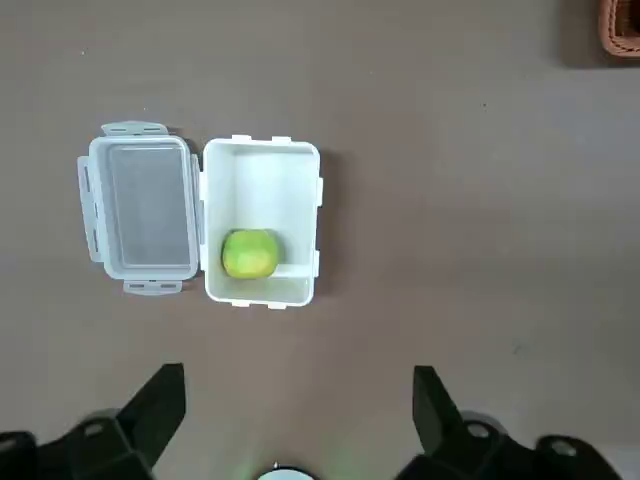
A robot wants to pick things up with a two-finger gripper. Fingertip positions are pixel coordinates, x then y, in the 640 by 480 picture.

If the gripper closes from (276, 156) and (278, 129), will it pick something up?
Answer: Yes

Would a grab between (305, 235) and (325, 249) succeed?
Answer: Yes

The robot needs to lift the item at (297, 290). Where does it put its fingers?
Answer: [[297, 228], [332, 229]]

